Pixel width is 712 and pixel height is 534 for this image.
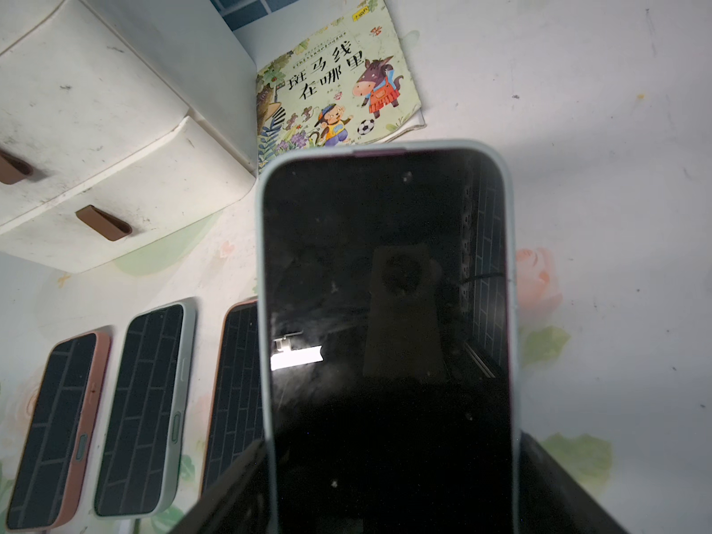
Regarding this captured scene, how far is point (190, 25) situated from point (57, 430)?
1.166 feet

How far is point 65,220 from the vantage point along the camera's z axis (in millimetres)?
304

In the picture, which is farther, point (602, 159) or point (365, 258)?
point (602, 159)

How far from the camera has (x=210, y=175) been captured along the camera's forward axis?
294 millimetres

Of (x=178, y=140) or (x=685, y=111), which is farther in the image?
(x=178, y=140)

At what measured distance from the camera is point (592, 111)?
0.661 ft

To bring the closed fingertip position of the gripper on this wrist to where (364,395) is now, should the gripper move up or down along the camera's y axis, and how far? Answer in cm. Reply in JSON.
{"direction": "up", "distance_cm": 2.2}

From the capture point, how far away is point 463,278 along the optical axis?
0.075m

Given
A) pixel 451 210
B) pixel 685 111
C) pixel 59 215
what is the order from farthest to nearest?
pixel 59 215, pixel 685 111, pixel 451 210

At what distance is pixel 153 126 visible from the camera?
248 millimetres

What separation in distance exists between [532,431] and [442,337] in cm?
12.5

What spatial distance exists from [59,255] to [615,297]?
49.9 centimetres

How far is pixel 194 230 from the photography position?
336 mm

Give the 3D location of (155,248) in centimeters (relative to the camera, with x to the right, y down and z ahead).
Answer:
(-21.9, -1.8, 35.4)

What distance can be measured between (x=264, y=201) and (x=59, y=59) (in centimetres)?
22.4

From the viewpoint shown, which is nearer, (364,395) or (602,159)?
(364,395)

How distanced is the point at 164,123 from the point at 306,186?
0.758ft

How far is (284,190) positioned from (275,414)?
0.055 metres

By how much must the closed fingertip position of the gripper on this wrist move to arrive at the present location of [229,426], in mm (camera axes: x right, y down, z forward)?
(-98, 53, 127)

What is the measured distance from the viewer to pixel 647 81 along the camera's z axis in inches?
7.59

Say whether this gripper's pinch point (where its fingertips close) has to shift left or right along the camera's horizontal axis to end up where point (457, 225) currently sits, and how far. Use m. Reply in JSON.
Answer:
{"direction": "right", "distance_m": 0.017}

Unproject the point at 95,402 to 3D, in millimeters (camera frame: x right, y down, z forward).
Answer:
(-237, 116, 295)

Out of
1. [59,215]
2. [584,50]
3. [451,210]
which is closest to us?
[451,210]

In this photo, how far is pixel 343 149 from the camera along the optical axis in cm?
7.9

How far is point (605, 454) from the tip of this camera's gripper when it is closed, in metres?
0.128

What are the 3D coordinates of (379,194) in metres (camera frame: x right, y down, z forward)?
(0.007, -0.017, 0.078)

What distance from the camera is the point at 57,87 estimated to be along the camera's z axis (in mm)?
217
